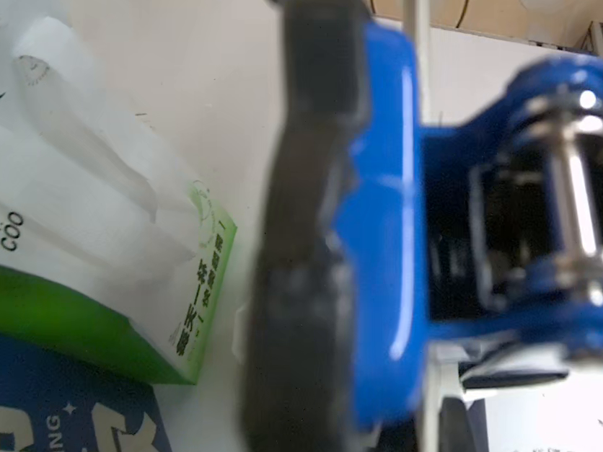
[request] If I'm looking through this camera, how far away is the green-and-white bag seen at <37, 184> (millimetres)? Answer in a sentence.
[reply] Relative to the camera, the green-and-white bag seen at <37, 184> sits at a depth of 242 mm.
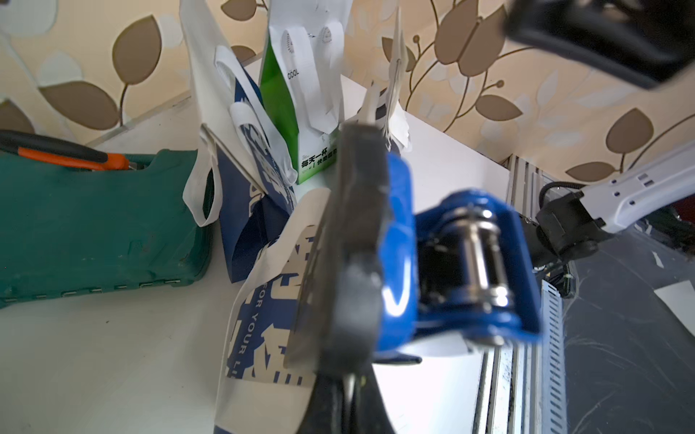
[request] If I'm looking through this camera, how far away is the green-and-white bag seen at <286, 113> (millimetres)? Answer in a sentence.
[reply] Relative to the camera, the green-and-white bag seen at <286, 113> sits at a depth of 371 mm.
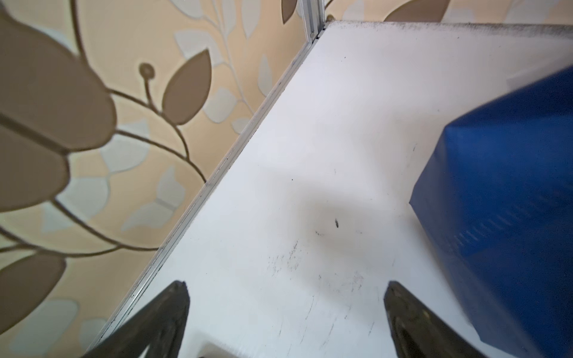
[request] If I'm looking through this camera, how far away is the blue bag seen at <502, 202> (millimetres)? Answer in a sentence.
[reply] Relative to the camera, the blue bag seen at <502, 202> sits at a depth of 96 mm.
